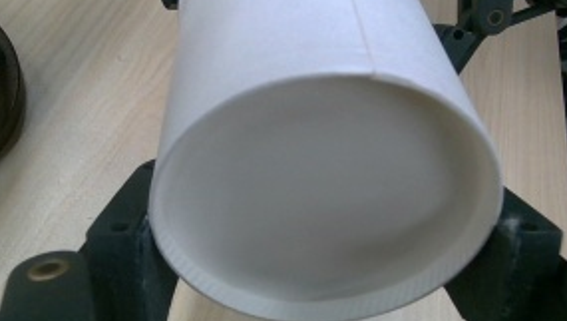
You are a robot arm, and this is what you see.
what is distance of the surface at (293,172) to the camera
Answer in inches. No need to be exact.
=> 3 in
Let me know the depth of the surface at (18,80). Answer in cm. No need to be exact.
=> 18 cm
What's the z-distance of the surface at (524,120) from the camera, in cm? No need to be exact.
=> 30 cm
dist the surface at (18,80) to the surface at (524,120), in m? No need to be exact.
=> 0.30 m
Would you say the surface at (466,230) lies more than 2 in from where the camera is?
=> yes
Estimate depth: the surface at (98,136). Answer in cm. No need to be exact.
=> 19 cm
